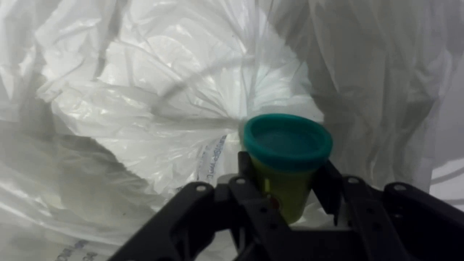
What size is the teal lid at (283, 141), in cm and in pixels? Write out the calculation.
Actual span: about 4.8 cm
Endpoints: (243, 139), (332, 145)
Span in the image = sqrt((332 - 243)^2 + (145 - 139)^2) = 89 px
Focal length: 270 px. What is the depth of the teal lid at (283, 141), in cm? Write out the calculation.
Distance from the camera = focal length * actual span / span in the image = 270 * 4.8 / 89 = 14.6 cm
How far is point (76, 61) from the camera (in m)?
0.176
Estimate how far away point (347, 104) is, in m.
0.179
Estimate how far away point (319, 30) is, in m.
0.166
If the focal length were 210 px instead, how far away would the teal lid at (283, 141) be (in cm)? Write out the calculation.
Distance from the camera = focal length * actual span / span in the image = 210 * 4.8 / 89 = 11.3 cm
